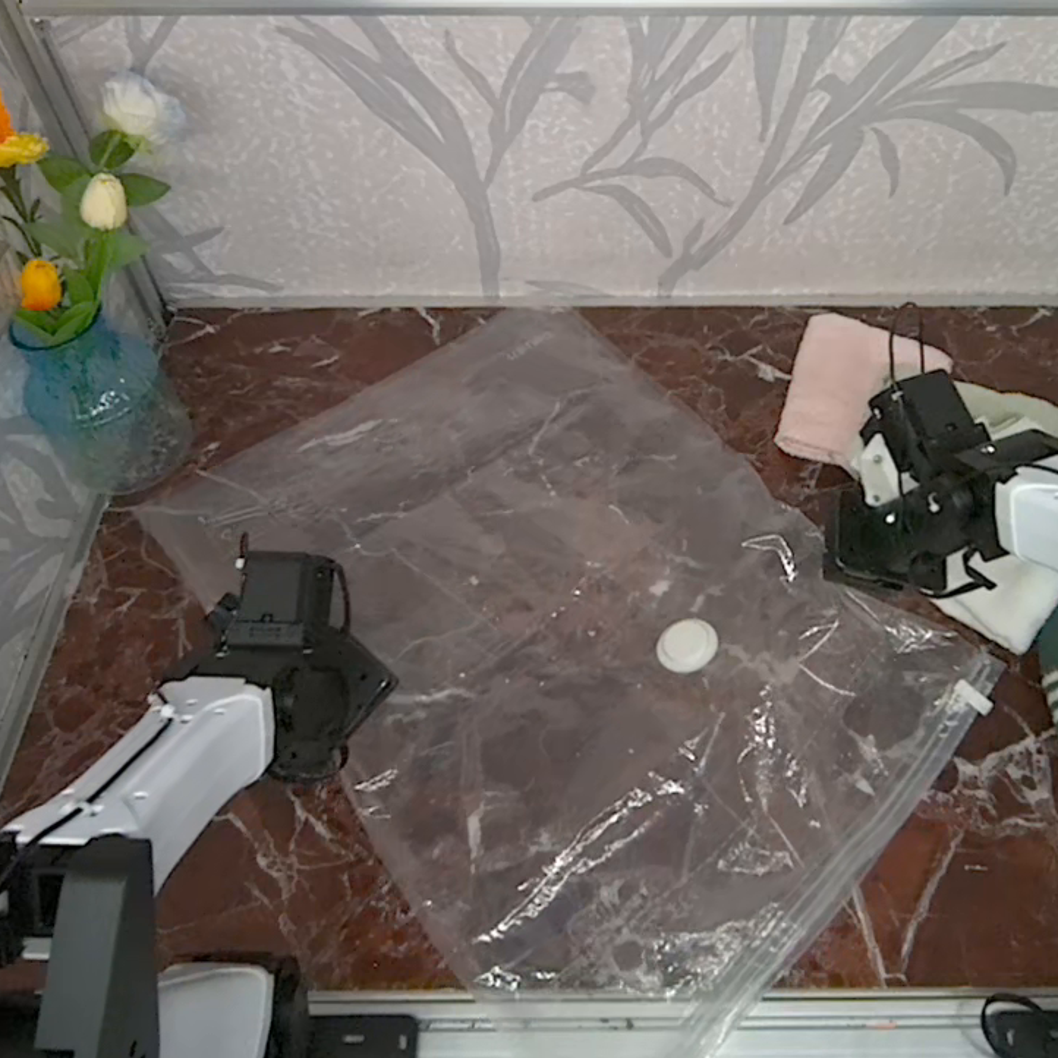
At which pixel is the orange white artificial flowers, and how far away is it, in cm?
(74, 208), 91.1 cm
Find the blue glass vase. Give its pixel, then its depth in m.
(97, 399), 0.986 m
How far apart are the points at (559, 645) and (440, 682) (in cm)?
10.8
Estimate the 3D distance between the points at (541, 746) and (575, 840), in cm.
8.9
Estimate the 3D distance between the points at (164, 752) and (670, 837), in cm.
45.0
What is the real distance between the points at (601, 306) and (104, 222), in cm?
52.2
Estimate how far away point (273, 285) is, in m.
1.257
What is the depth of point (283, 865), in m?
0.848
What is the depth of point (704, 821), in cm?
86.7
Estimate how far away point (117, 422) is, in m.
0.998
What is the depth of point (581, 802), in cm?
87.1
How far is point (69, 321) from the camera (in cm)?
91.5
